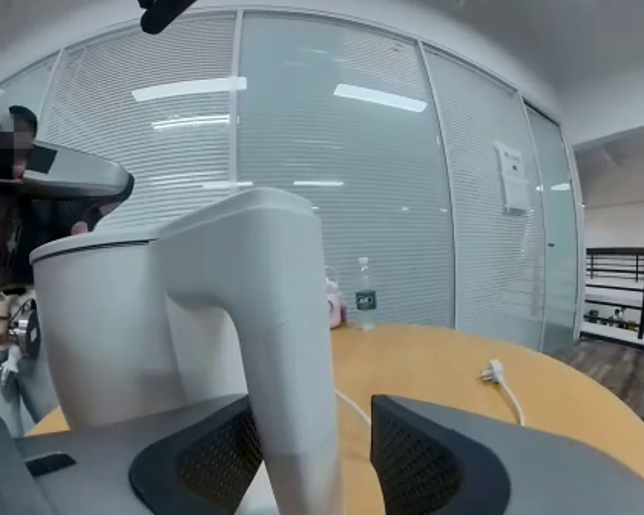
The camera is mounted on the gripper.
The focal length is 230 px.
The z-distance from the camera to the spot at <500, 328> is 49.1 in.
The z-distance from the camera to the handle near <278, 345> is 2.5 in.
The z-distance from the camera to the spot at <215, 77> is 33.7 in.
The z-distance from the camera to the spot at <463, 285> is 45.6 in.
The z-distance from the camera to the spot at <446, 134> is 45.4 in.
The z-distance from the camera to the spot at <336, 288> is 29.8 in.
